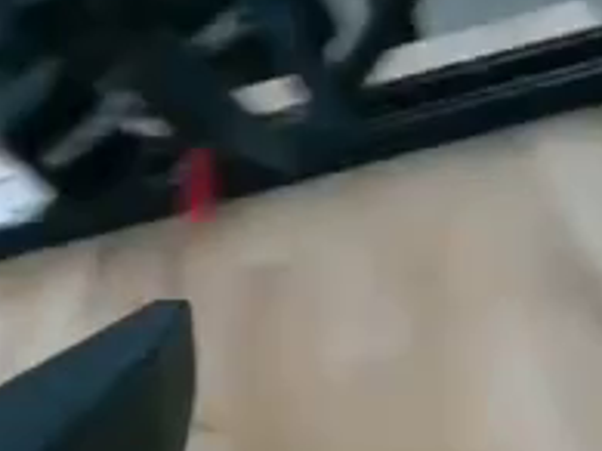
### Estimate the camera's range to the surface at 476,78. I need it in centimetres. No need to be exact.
67 cm

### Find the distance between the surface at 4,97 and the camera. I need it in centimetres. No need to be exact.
56 cm

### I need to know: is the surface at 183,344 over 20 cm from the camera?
No

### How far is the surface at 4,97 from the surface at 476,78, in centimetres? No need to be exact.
30 cm

